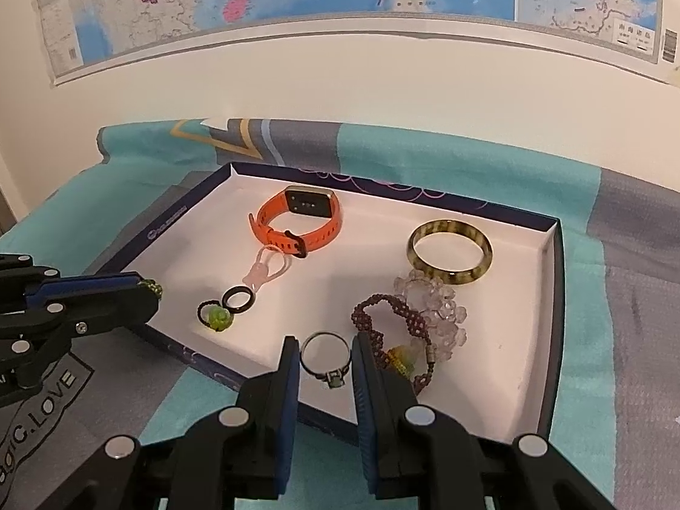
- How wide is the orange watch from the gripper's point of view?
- 6.9 centimeters
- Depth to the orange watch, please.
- 30.2 centimeters
